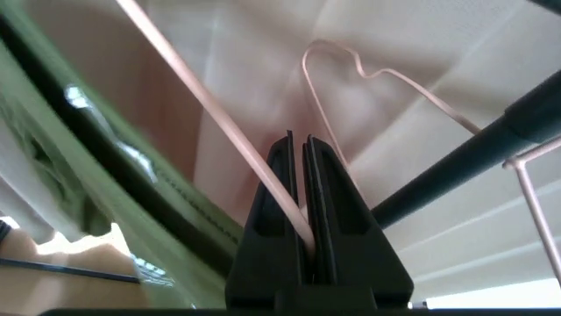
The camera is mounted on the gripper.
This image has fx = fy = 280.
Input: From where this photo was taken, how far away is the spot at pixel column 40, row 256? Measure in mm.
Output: About 847 mm.
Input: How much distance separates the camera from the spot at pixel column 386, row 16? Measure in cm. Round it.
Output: About 31 cm.
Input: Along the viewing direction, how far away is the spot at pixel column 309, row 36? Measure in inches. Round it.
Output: About 13 in.
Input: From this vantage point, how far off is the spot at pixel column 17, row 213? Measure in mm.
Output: About 750 mm.
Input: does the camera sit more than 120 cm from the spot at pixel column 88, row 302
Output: No.
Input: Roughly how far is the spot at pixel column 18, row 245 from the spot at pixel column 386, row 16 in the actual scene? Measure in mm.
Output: About 1128 mm.
